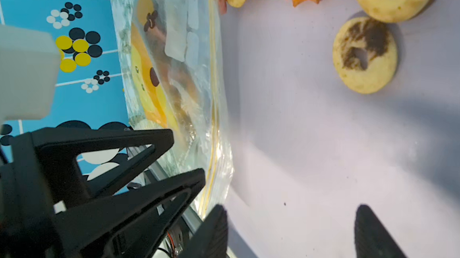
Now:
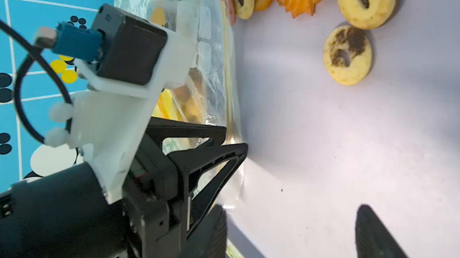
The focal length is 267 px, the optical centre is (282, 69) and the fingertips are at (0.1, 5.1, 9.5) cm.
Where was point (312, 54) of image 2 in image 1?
[318, 52]
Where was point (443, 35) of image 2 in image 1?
out of view
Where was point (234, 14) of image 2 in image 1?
[224, 1]
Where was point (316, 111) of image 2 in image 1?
[323, 121]
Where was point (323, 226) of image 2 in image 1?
[332, 250]
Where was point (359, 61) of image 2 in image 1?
[380, 64]
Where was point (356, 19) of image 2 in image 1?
[377, 9]
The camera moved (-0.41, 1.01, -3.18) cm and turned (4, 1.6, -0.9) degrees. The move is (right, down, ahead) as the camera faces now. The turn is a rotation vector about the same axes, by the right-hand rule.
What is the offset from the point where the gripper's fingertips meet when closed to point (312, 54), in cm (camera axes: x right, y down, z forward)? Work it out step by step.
Match in image 1: (318, 52)
Lens distortion: small
With the camera's turn undone = (318, 52) rotated by (-4, -1.6, 0.9) degrees = (310, 71)
Parallax in y = 71 − 54 = 17 px
Pixels from centre = 71 − 69 = 2 px
Depth = (focal length × move down − pixels from centre × move ahead) ÷ parallax = (267 × 1.01 − 2 × (-3.18)) ÷ 17 = (269.67 − (-6.36)) ÷ 17 = 276.03 ÷ 17 = 16.2 cm
Right of the camera = (x − centre x) × depth ÷ focal length = (312 − 282) × 16.2 ÷ 267 = 1.8 cm
Down from the camera = (y − centre y) × depth ÷ focal length = (54 − 69) × 16.2 ÷ 267 = -0.9 cm
From the fingertips = (right, down, depth) − fingertips = (1.8, -0.9, 16.2) − (0.1, 5.1, 9.5) = (1.7, -6.0, 6.7) cm
Would the fingertips close on that exact spot? no
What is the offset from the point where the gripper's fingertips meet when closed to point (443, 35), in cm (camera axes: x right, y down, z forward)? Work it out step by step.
Match in image 1: out of view, so can't triangulate
Depth by eye ≈ 11.6 cm
Right of the camera = (x − centre x) × depth ÷ focal length = (443 − 282) × 11.6 ÷ 267 = 7.0 cm
Down from the camera = (y − centre y) × depth ÷ focal length = (35 − 69) × 11.6 ÷ 267 = -1.5 cm
From the fingertips = (right, down, depth) − fingertips = (7.0, -1.5, 11.6) − (0.1, 5.1, 9.5) = (6.9, -6.6, 2.1) cm
Would the fingertips close on that exact spot? no
